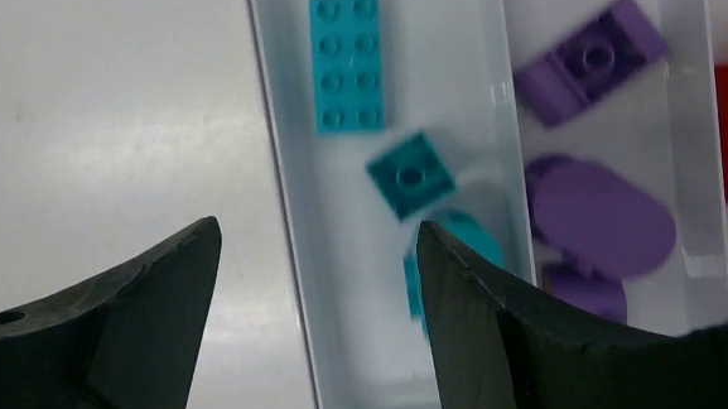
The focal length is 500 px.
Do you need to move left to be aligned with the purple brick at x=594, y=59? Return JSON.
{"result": false}
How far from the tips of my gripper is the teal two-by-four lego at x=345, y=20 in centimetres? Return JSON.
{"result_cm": 11}
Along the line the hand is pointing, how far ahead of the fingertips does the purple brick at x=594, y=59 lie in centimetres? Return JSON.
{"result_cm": 9}
